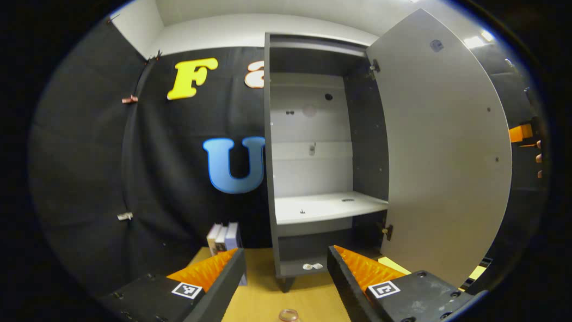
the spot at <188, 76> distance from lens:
763 mm
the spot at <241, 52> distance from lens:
863 mm
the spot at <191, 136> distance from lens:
767 mm
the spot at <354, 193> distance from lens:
676 mm
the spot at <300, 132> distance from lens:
710 mm
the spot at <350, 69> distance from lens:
622 mm
